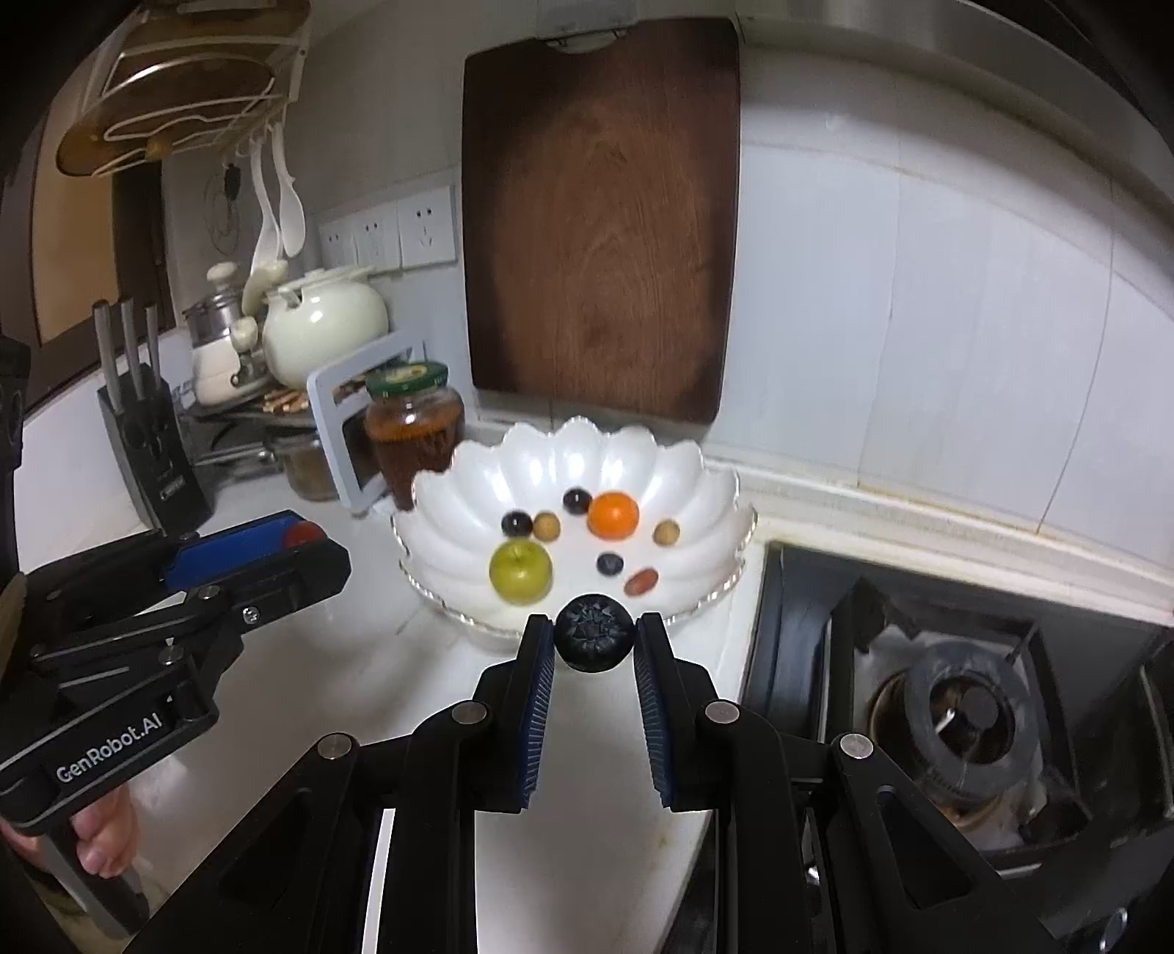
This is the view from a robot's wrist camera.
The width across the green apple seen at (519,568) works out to 4.6 centimeters.
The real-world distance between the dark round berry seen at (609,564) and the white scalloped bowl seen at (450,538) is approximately 13.9 centimeters.
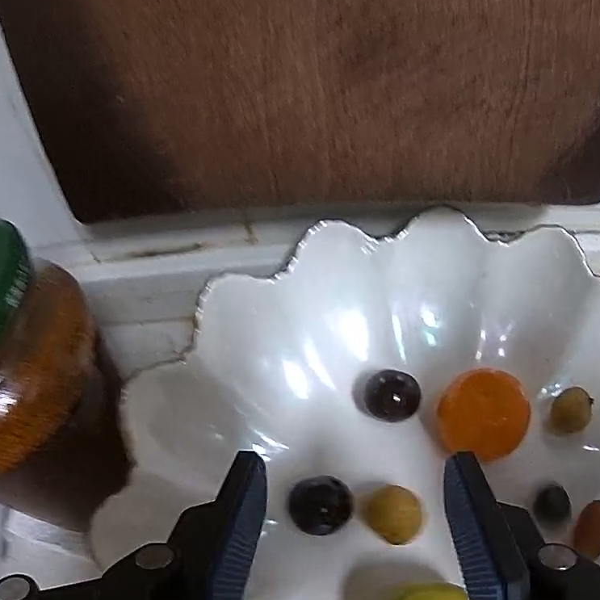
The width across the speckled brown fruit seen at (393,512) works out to 2.6 centimeters.
